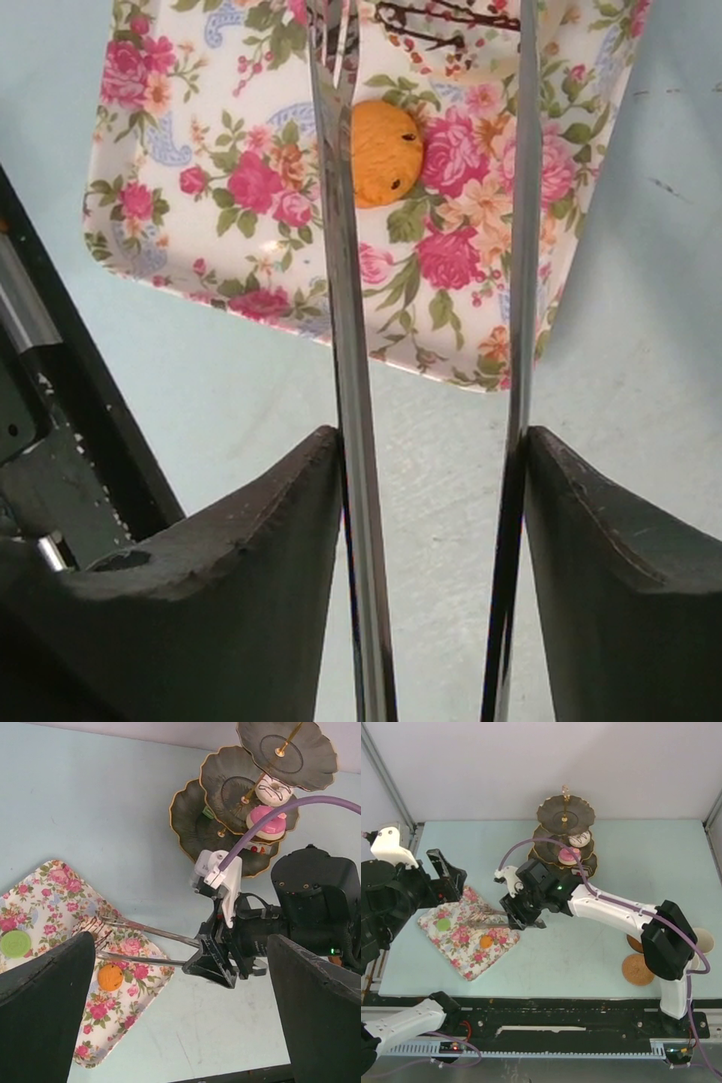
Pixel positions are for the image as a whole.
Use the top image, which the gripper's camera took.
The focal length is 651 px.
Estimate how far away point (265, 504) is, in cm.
9.7
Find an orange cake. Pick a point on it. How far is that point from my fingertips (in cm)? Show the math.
Where the fingertips would meet: pixel (429, 439), depth: about 14.9 cm
Orange cake: pixel (384, 151), depth: about 25.4 cm
Ahead = object depth - fingertip depth = 25.4 - 14.9 = 10.5 cm
Right of the fingertips: about -1.8 cm
Down from the fingertips: about -10.0 cm
Total distance = sqrt(ahead^2 + right^2 + down^2) = sqrt(10.5^2 + (-1.8)^2 + (-10.0)^2) = 14.6 cm
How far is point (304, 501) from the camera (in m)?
0.106
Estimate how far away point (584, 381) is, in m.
0.255
